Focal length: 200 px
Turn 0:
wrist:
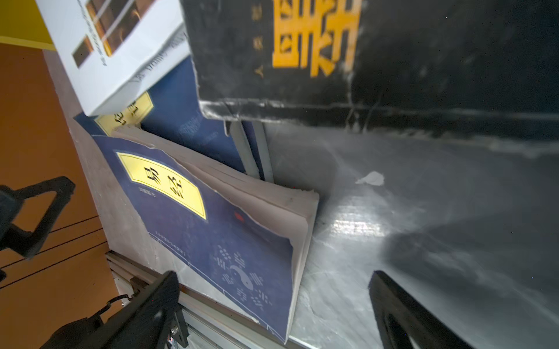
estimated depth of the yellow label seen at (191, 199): 0.14 metres
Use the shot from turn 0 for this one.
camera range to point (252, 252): 0.12 metres
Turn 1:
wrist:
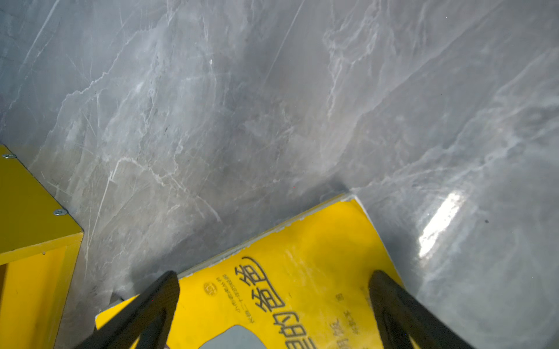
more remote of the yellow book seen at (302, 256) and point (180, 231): point (180, 231)
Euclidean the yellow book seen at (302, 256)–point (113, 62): 0.23 metres
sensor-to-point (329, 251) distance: 0.10 metres
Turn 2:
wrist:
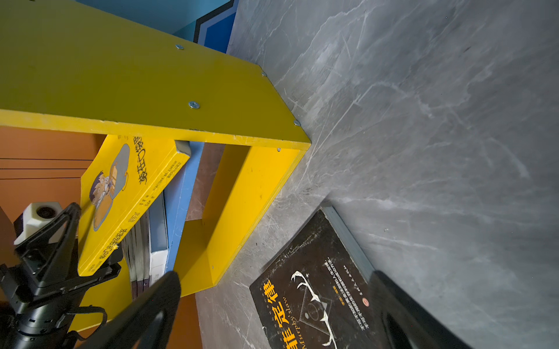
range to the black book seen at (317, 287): 0.22 metres
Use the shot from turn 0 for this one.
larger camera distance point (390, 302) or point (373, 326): point (373, 326)
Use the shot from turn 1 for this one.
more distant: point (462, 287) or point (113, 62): point (113, 62)
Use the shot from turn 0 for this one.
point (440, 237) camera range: 0.09 metres
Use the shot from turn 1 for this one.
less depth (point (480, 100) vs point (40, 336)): point (480, 100)
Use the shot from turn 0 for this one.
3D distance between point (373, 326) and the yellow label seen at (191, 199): 0.14 metres
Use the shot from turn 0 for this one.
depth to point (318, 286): 0.13 metres
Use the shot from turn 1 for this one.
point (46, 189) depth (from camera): 0.23 metres
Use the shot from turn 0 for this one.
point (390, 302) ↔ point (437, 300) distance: 0.04 metres
